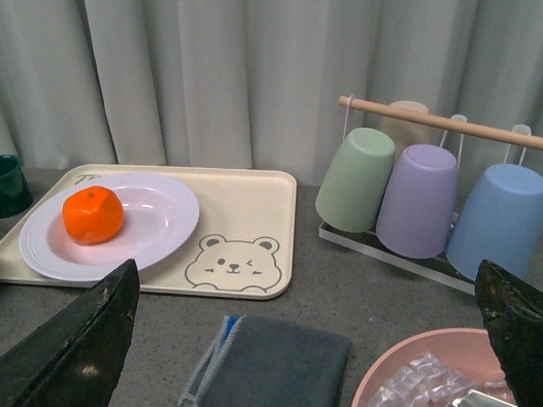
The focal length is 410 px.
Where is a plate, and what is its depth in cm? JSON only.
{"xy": [157, 226], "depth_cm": 57.6}
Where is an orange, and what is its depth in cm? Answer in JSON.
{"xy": [93, 215], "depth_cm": 51.1}
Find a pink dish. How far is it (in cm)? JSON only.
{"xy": [419, 385], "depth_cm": 29.2}
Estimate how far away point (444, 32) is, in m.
0.532
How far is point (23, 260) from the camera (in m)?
0.520
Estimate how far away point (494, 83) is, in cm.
58.8
